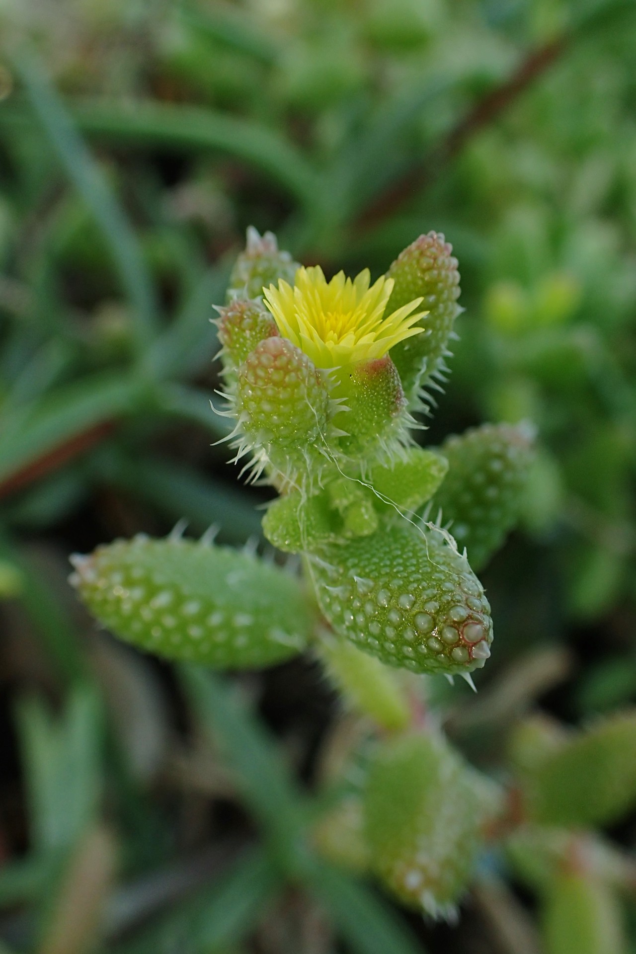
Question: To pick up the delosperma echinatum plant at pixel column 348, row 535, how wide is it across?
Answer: Something like 3.5 centimetres.

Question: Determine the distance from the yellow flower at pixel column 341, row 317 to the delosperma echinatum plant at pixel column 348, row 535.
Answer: Straight line: 2.0 centimetres.

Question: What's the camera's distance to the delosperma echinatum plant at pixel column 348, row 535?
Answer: The depth is 10.4 centimetres.

